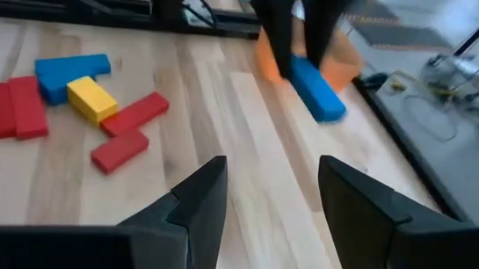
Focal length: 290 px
1. narrower than 8 centimetres, the yellow block at pixel (95, 104)?
[1] Yes [2] No
1
2. How far from the yellow block at pixel (95, 104) is the red block at pixel (148, 108)?
[1] 9.7 centimetres [2] 4.2 centimetres [3] 6.4 centimetres [4] 2.8 centimetres
3
3. Camera distance of the yellow block at pixel (95, 104)?
[1] 34.2 centimetres [2] 17.6 centimetres [3] 66.5 centimetres
1
4. Okay, and how long is the red block at pixel (148, 108)?
[1] 9.1 centimetres [2] 17.1 centimetres
1
